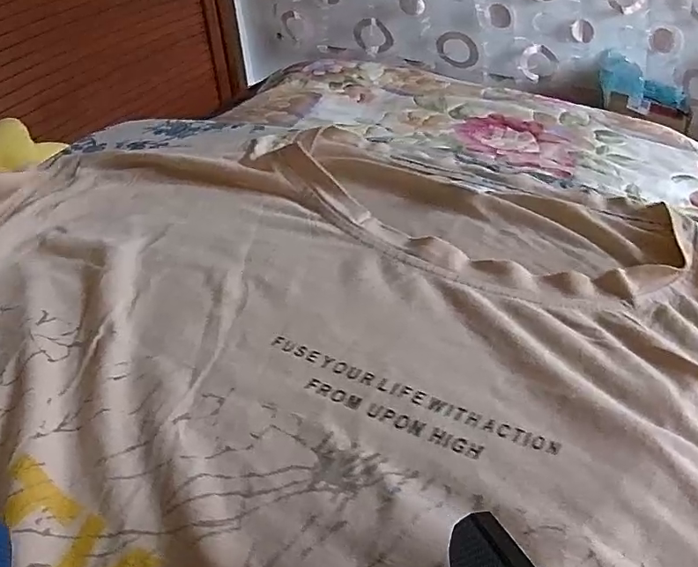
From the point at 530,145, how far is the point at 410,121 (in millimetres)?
260

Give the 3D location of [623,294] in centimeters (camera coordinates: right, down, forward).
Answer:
(12.0, 0.1, 21.5)

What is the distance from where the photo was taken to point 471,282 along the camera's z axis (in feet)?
0.72

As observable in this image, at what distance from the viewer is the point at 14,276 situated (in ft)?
0.76

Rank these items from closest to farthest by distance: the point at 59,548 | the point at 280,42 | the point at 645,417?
1. the point at 59,548
2. the point at 645,417
3. the point at 280,42

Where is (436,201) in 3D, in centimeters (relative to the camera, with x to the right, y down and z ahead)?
(4.5, -4.2, 27.3)

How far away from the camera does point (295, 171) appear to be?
0.28 metres

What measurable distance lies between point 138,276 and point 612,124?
1.26 metres

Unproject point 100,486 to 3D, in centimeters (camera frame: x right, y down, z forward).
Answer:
(-7.4, 6.1, 14.4)

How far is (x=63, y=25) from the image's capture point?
78.4 cm

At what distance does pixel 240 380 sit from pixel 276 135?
0.19 meters

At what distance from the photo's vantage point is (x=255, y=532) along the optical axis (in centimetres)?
13.4

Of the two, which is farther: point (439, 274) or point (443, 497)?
point (439, 274)

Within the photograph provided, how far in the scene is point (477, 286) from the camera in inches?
8.58

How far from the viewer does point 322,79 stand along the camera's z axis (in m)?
1.27

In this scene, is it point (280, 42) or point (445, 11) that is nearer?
point (445, 11)

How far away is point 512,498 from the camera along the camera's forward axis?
14.2cm

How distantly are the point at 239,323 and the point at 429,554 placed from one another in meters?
0.11

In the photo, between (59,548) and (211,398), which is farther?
(211,398)

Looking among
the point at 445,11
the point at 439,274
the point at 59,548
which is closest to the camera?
the point at 59,548

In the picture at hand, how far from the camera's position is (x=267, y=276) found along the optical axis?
0.23 m

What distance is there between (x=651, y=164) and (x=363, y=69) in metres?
0.74

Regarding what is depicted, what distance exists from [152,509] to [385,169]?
0.21 m
